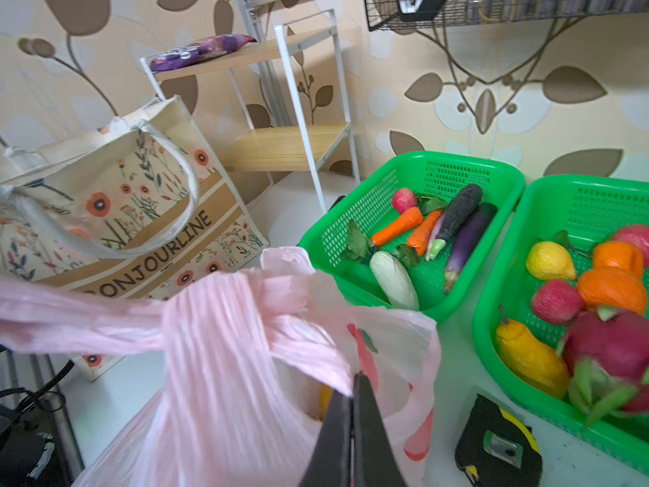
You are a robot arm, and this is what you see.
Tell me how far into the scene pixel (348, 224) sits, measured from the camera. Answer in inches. That's 20.2in.
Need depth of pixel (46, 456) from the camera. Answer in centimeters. Maybe 39.7cm.
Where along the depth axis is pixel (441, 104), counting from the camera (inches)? Roughly 20.7in from the viewpoint.
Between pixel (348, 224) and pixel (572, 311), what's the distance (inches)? They're about 13.7in apart.
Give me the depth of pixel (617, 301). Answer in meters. That's 0.287m.
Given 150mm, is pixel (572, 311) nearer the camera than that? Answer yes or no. No.
